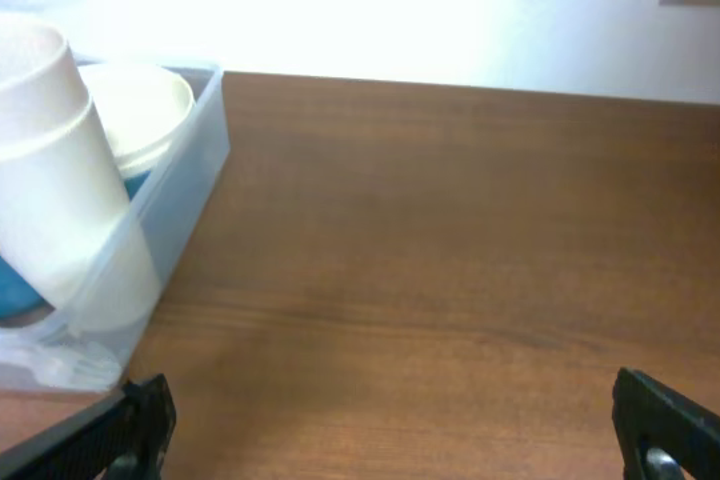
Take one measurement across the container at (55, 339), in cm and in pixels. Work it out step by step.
Physical span: about 28.4 cm
Edges: (9, 388), (223, 111)
Span in pixels = sqrt((223 - 9)^2 + (388 - 111)^2) = 350 px
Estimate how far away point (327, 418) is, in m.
0.296
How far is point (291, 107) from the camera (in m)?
0.564
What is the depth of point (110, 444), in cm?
7.5
